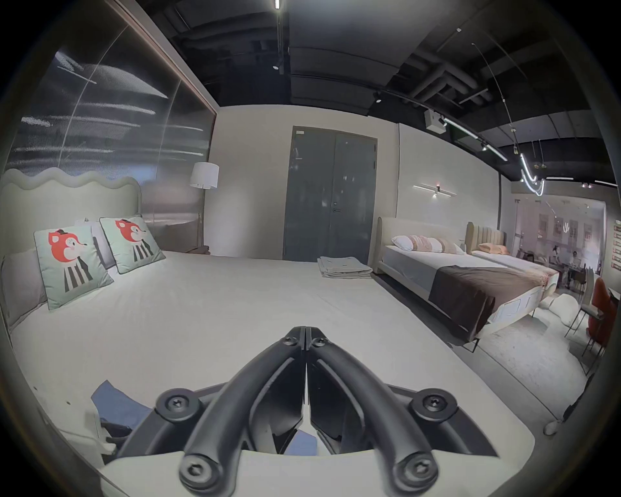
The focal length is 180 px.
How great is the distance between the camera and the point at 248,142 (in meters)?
2.55

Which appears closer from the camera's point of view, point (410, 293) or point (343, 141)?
point (410, 293)

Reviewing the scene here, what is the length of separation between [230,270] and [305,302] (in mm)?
534

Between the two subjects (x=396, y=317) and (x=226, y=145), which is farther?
(x=226, y=145)

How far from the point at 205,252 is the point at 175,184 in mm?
1006

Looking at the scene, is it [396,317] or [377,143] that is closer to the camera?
[396,317]

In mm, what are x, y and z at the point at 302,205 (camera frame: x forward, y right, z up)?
(2807, -130, 675)

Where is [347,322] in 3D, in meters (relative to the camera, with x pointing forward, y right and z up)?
(0.581, 0.126, -0.245)

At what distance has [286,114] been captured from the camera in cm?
250.7

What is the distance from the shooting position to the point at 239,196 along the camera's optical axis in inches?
105.70

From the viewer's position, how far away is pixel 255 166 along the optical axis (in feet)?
8.62

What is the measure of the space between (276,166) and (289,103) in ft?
3.95

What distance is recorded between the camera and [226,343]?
0.41m

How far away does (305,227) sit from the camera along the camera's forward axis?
287.2 centimetres

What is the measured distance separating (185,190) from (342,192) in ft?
7.72

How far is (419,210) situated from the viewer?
9.691 ft

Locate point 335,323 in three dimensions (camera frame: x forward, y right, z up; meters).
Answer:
(0.571, 0.081, -0.244)

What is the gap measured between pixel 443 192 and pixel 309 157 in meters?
2.70

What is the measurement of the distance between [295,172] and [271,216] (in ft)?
2.58

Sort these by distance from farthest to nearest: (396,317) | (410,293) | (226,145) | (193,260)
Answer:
1. (226,145)
2. (410,293)
3. (193,260)
4. (396,317)

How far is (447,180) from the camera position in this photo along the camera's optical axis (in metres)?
2.89

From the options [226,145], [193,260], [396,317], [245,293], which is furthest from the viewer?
[226,145]

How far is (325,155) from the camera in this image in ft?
8.83
